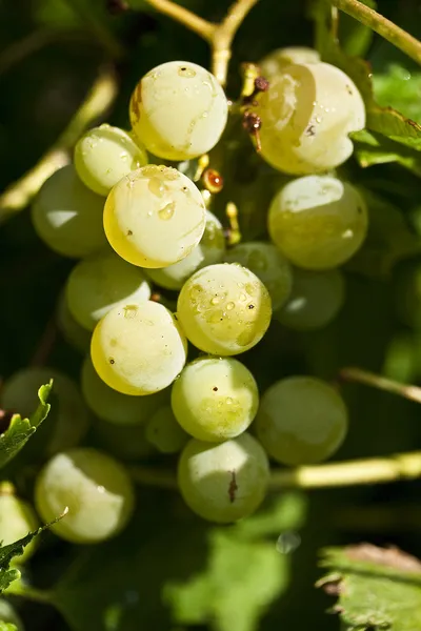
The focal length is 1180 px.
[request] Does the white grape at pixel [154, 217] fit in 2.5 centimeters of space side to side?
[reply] Yes.
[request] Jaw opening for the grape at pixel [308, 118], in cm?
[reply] 1.5 centimeters.
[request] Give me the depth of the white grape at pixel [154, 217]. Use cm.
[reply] 15.9 centimeters.
